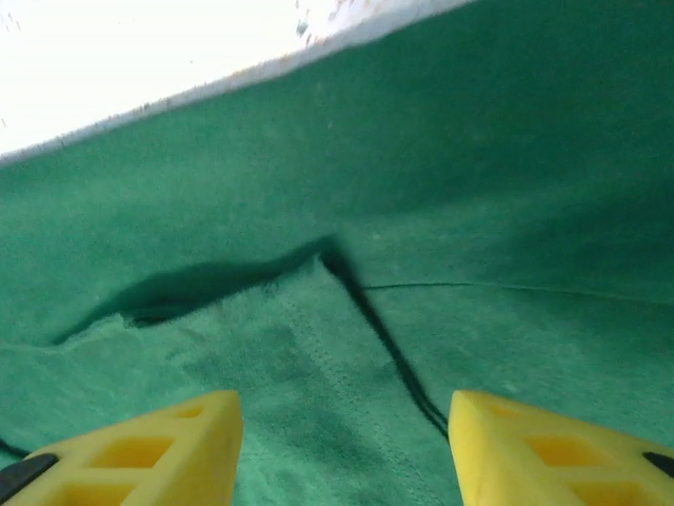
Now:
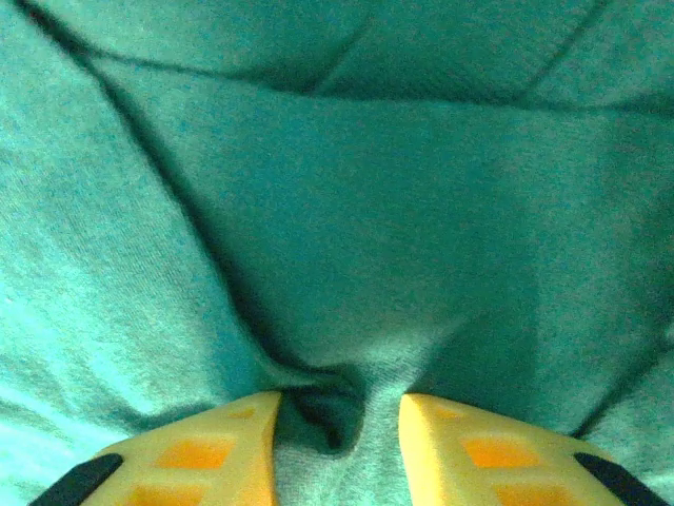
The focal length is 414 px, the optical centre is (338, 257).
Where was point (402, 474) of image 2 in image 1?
out of view
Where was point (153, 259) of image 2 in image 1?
out of view
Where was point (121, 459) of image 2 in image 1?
on the gripper
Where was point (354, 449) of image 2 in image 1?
out of view
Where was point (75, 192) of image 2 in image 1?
out of view
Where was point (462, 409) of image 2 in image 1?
on the gripper
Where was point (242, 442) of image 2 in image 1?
on the gripper
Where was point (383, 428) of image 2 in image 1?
out of view
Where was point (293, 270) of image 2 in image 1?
out of view
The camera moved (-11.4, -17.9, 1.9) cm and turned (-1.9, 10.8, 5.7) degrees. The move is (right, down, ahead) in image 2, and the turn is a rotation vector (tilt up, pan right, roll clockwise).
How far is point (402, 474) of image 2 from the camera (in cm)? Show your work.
In image 1: out of view, so can't triangulate
Estimated depth ~ 9.6 cm
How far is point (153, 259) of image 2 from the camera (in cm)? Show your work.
In image 1: out of view, so can't triangulate
Estimated depth ~ 9.0 cm
